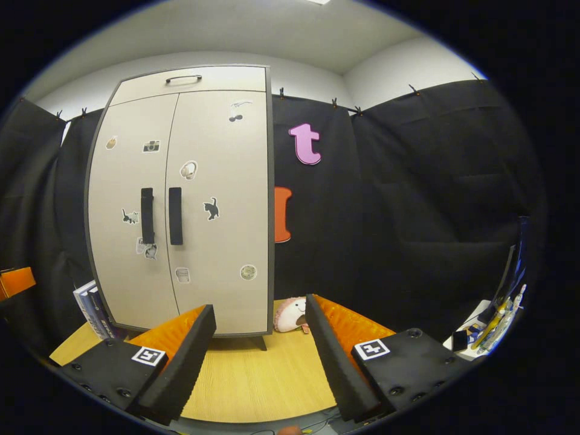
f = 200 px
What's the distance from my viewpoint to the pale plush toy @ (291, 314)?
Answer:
0.748 meters, roughly.
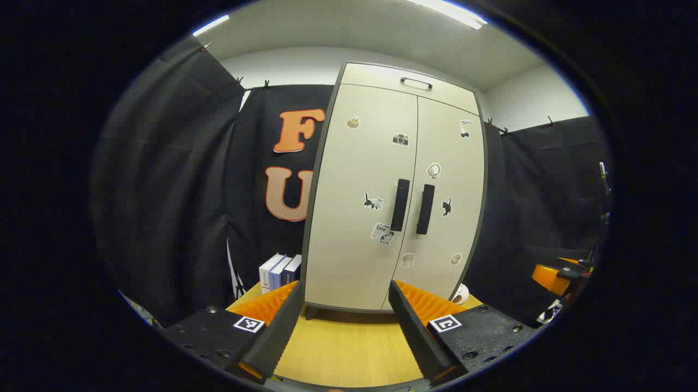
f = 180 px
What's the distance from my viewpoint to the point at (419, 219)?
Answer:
0.429 meters, roughly.
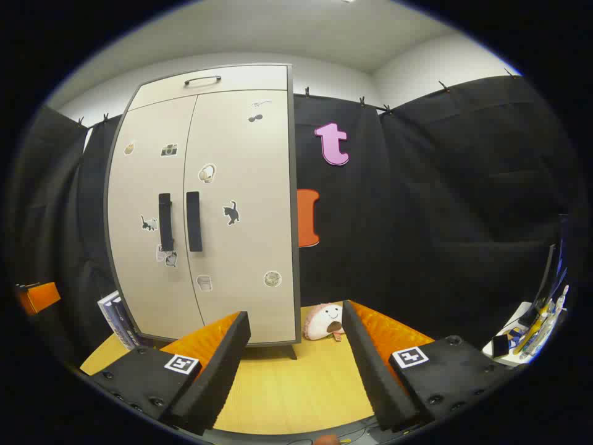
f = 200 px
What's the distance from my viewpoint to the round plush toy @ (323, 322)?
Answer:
0.724 meters, roughly.
